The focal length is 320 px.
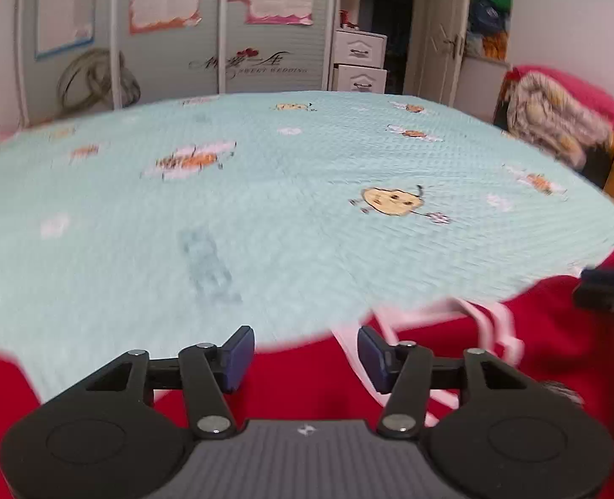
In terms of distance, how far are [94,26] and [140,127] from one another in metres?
1.432

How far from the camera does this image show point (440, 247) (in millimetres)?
347

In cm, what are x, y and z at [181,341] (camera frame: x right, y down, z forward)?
(-9.8, 7.2, 22.5)

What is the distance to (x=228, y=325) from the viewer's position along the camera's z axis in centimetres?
24.2

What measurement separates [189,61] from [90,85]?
66.7cm

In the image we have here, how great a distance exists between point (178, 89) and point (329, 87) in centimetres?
99.3

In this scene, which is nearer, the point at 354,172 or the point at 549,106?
the point at 354,172

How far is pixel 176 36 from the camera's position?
1.469 m

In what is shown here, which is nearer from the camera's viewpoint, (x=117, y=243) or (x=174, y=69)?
(x=117, y=243)

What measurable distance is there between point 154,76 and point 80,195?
1.643m

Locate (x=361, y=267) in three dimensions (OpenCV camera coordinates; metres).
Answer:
(0.054, 0.018, 0.311)

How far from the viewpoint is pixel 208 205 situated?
1.284 ft

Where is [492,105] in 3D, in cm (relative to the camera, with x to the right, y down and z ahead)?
(147.6, -115.5, 200.3)

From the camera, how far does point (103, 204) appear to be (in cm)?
38.5

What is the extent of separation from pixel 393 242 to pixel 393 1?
3.645 metres

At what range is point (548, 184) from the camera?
599mm

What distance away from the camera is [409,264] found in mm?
319

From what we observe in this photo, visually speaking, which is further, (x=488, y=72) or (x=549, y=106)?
(x=488, y=72)

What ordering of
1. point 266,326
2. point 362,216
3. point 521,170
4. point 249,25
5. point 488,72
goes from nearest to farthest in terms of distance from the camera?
point 266,326 < point 362,216 < point 521,170 < point 249,25 < point 488,72

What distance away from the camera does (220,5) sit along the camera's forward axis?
142.7cm

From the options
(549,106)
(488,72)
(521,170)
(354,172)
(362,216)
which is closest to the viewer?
(362,216)

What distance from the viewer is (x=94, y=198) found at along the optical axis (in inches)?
15.67

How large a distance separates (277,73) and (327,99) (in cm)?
106.8
